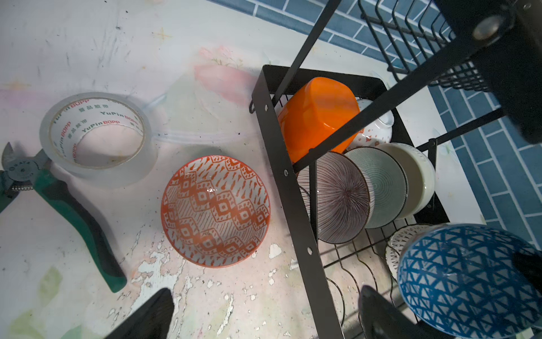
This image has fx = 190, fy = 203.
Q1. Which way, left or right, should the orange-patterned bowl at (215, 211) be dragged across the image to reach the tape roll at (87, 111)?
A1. Left

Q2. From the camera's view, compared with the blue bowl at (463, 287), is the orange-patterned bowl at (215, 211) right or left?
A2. Left

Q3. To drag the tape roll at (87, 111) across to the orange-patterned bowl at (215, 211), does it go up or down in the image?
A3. Down

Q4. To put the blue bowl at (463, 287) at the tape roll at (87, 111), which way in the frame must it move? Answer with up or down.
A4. Up

